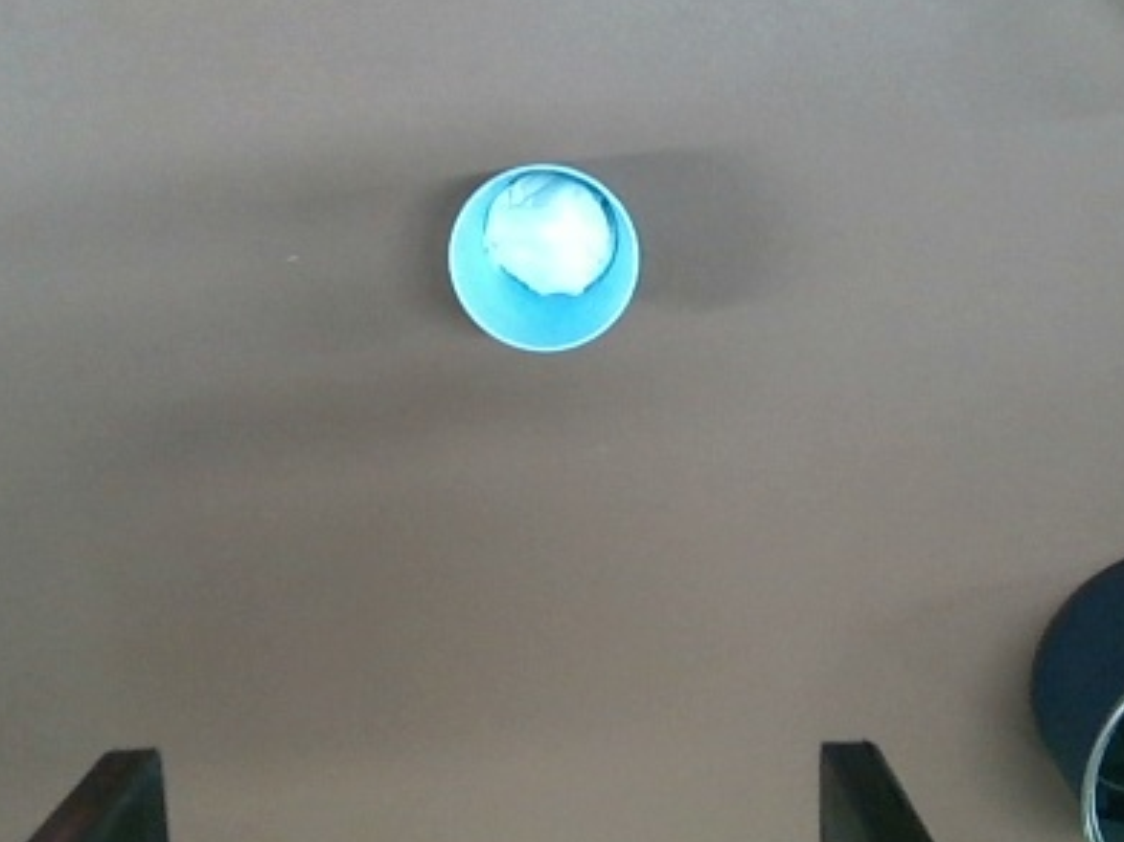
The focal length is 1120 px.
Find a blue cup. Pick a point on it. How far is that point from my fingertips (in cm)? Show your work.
Where the fingertips would meet: at (497, 760), depth ≈ 16.4 cm
Blue cup: at (527, 320), depth ≈ 50.7 cm
Ahead = object depth - fingertip depth = 50.7 - 16.4 = 34.3 cm
Right of the fingertips ≈ -0.9 cm
Down from the fingertips ≈ -7.6 cm
Total distance = sqrt(ahead^2 + right^2 + down^2) = sqrt(34.3^2 + (-0.9)^2 + (-7.6)^2) = 35.1 cm
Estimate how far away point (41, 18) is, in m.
0.505
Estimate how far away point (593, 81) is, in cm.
50.5
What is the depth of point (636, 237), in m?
0.525
